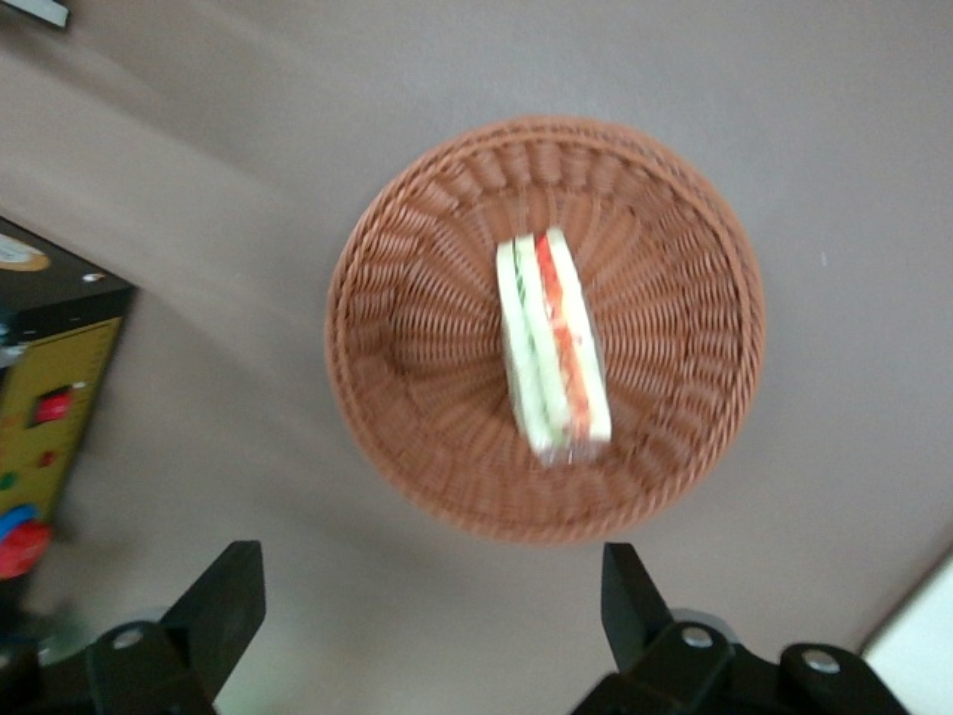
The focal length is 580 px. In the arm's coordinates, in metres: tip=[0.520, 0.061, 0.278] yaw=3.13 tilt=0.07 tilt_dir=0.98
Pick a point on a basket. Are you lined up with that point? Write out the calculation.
Basket: at (447, 335)
Where the gripper would land: (475, 353)
Offset right in the image ≈ -0.020 m
Offset up in the image ≈ 0.014 m
Image right, in the arm's axes = (cos(yaw), sin(yaw)) = (cos(3.13), sin(3.13)) = (-1.000, 0.012)
Image up, in the arm's axes = (-sin(yaw), cos(yaw)) = (-0.012, -1.000)
Move = offset right × image right + offset up × image up = -0.020 × (-1.000, 0.012) + 0.014 × (-0.012, -1.000) = (0.020, -0.014) m
Target = tip + move = (0.520, 0.061) + (0.020, -0.014) = (0.540, 0.047) m
Length of the move = √(0.020² + (-0.014)²) = 0.024 m
Lined up (within 0.02 m)? 0.024 ≥ 0.02, so no
